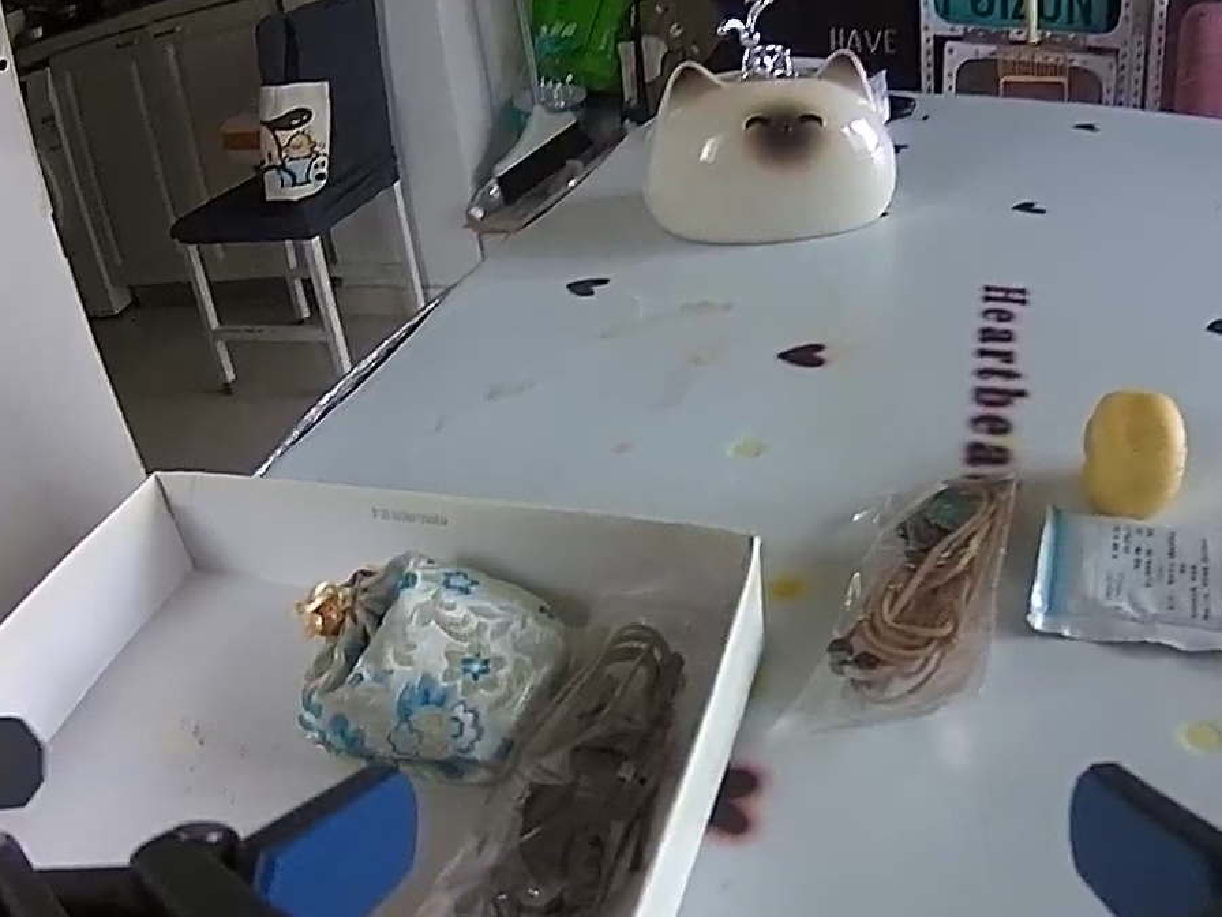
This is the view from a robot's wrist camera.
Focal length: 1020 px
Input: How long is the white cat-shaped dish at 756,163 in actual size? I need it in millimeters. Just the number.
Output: 166
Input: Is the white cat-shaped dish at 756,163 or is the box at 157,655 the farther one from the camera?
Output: white cat-shaped dish
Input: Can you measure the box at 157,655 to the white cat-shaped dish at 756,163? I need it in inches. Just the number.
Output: 18.4
